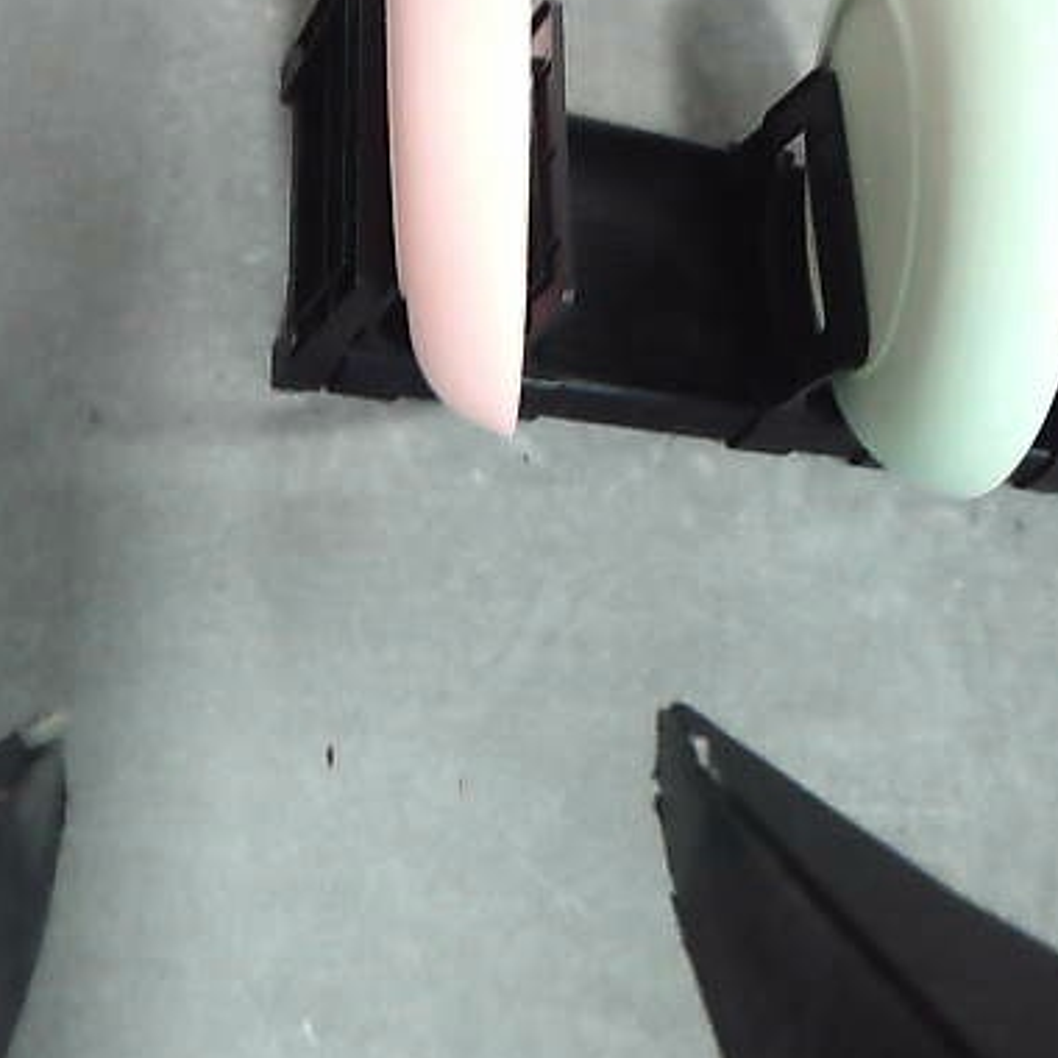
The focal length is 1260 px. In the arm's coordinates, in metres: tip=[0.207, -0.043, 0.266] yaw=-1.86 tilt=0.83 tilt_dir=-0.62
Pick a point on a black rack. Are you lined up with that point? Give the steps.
Black rack: pixel (697, 307)
Spot straight below the gripper: (61, 912)
Offset right in the picture ≈ 0.208 m
Offset up in the picture ≈ 0.211 m
Picture right, in the arm's axes = (cos(yaw), sin(yaw)) = (cos(-1.86), sin(-1.86)) = (-0.285, -0.958)
Picture up, in the arm's axes = (-sin(yaw), cos(yaw)) = (0.958, -0.285)
Move = offset right × picture right + offset up × picture up = 0.208 × (-0.285, -0.958) + 0.211 × (0.958, -0.285) = (0.143, -0.259) m
Goal = tip + move = (0.207, -0.043) + (0.143, -0.259) = (0.350, -0.302) m
Length of the move = √(0.143² + (-0.259)²) = 0.296 m
Lined up (within 0.02 m)? 0.296 ≥ 0.02, so no
